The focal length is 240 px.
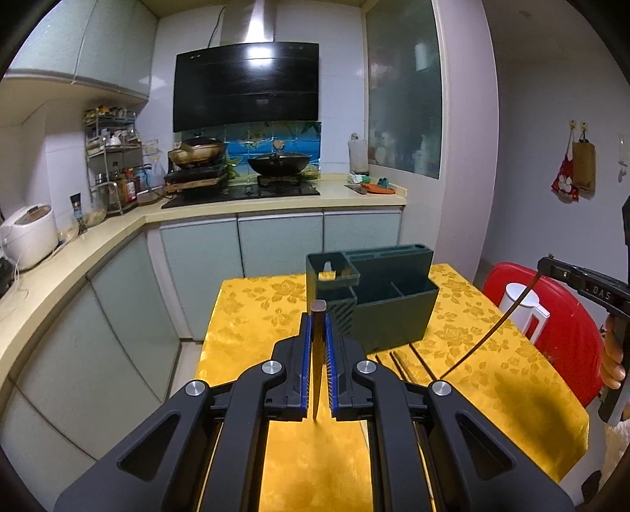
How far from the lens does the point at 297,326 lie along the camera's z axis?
453mm

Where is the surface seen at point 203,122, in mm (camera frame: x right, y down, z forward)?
(-619, -779, 1091)

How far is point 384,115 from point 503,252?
5.445ft

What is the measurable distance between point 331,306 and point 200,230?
829 millimetres

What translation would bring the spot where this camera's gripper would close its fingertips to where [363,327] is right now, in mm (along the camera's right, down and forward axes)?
(73, 63, 218)

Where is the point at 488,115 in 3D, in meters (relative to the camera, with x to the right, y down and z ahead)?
(0.709, -0.597, 0.658)

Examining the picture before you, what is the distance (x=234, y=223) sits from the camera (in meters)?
0.963

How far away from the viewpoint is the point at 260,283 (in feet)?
1.936

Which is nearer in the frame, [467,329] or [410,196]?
[467,329]

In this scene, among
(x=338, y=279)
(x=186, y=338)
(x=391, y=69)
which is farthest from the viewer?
(x=186, y=338)

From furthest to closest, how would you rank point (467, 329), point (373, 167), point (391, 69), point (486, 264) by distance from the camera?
point (486, 264)
point (373, 167)
point (391, 69)
point (467, 329)

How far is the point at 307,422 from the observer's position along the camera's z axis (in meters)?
0.273

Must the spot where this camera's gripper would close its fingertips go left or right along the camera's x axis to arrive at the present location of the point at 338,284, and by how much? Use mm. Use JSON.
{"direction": "right", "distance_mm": 31}

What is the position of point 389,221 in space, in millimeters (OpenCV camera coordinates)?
(353, -188, 1094)

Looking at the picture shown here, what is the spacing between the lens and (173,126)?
1051 mm

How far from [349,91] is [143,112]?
1.341 metres

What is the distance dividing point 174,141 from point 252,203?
847mm

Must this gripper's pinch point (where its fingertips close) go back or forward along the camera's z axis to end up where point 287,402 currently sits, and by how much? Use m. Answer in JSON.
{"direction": "back", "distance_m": 0.069}

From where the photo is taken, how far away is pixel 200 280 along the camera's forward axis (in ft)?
3.440

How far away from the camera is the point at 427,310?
37.1cm

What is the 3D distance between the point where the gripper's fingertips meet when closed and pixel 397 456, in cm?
9.5

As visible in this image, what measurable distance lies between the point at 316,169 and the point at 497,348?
138.3 cm

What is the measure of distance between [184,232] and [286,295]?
0.658 meters

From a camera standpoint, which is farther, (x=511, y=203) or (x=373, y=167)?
(x=511, y=203)

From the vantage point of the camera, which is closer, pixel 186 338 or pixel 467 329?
pixel 467 329

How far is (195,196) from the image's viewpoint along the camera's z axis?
42.54 inches

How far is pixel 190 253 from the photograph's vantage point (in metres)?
0.980
